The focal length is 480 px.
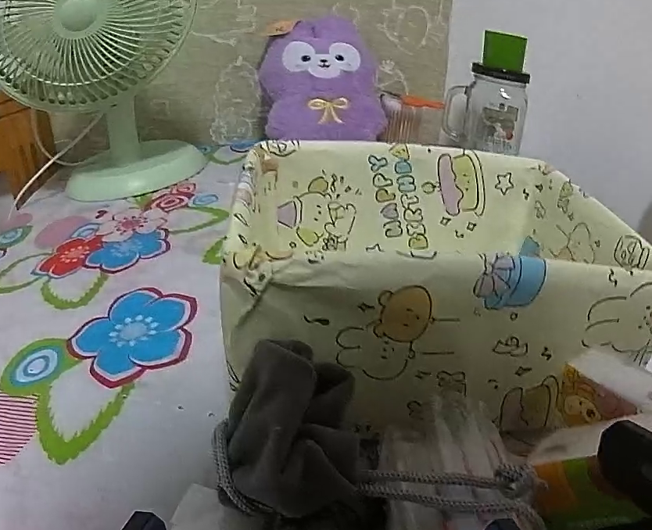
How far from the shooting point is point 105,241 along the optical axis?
0.40 meters

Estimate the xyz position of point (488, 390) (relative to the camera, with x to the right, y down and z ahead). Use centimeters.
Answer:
(7.0, 5.1, 19.3)

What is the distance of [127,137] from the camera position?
0.53 metres

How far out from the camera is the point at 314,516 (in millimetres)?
126

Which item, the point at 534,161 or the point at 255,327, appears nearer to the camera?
the point at 255,327

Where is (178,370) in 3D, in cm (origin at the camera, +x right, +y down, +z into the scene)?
(-8.2, 5.6, 25.4)

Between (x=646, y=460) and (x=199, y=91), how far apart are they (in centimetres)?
65.8

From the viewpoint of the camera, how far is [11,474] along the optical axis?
0.605 feet

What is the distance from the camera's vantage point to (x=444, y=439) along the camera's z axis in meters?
0.15

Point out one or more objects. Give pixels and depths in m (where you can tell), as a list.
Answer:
- green fan (90,31): 0.367 m
- glass jar (496,103)
- yellow cartoon-print box (441,330): 0.171 m
- purple plush (320,78): 0.535 m
- grey drawstring pouch (293,423): 0.134 m

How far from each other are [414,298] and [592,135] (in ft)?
2.40

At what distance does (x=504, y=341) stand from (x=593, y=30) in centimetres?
70.7

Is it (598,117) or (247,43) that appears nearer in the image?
(247,43)

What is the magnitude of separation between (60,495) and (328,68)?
1.672ft

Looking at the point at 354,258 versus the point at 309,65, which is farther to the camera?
the point at 309,65

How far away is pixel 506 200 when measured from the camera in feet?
1.01

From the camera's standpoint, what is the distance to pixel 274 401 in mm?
139

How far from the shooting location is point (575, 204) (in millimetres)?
259
